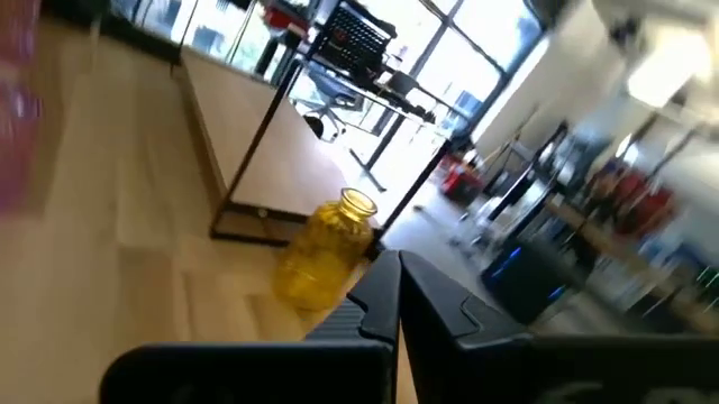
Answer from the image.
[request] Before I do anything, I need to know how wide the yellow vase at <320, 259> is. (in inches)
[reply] 2.3 in
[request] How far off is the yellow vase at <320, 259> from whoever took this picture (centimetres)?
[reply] 31.1 cm
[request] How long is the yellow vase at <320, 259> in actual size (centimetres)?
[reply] 11.8 cm
